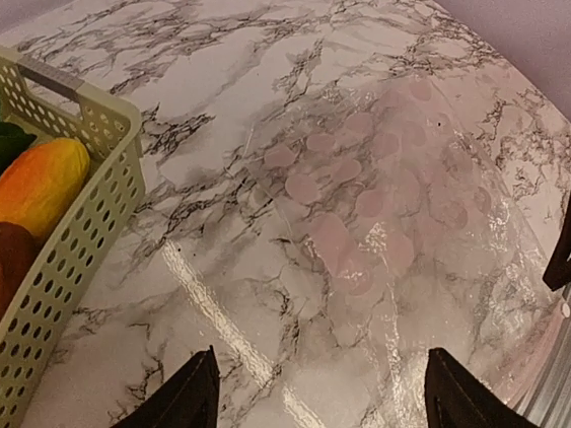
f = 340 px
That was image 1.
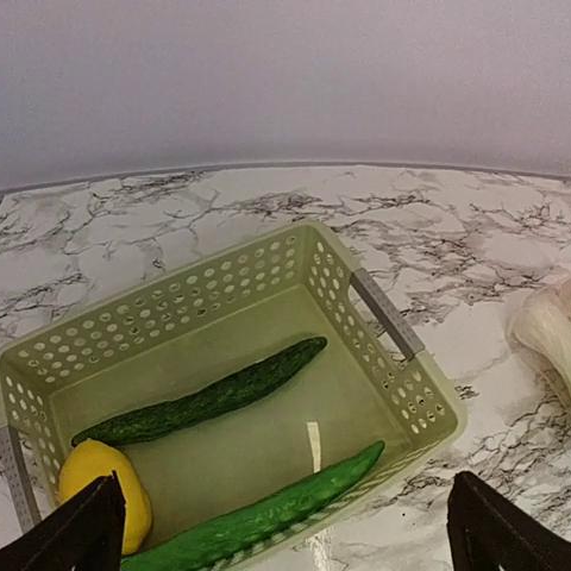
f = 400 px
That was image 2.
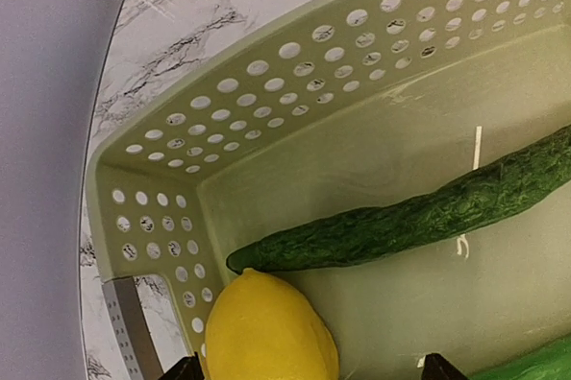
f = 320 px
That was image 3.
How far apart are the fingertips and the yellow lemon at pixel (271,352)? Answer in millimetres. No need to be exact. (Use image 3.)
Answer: 44
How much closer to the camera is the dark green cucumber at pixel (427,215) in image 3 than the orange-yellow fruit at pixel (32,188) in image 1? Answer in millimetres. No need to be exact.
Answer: 38
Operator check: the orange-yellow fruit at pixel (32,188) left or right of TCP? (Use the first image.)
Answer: left
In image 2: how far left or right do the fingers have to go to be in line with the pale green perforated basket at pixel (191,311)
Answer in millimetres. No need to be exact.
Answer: 79 to the left
